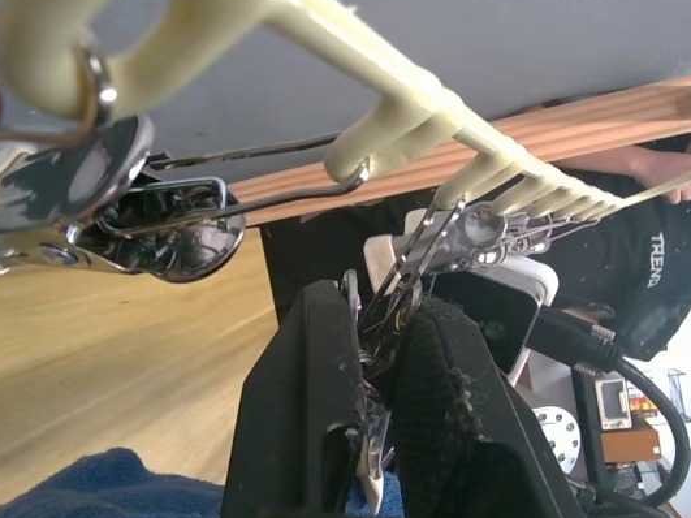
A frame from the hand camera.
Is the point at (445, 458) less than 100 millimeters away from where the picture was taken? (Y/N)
Y
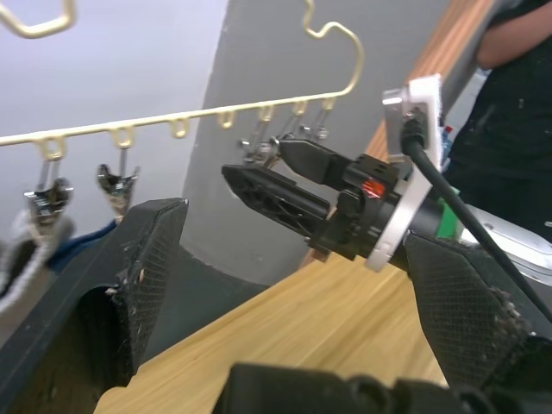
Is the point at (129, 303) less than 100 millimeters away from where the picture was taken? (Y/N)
Y
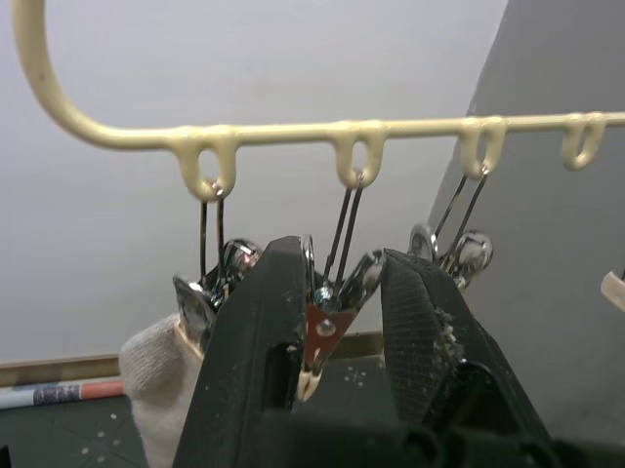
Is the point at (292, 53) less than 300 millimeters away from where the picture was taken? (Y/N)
N
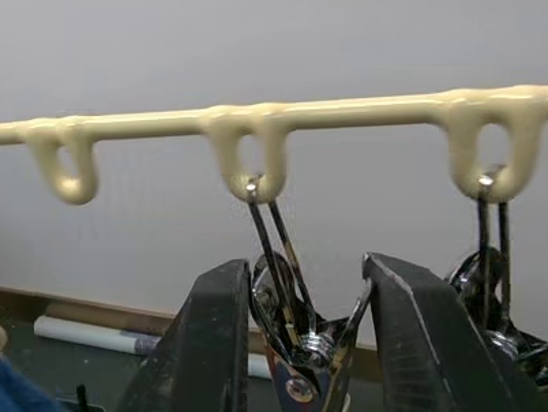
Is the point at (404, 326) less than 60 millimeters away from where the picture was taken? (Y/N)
N
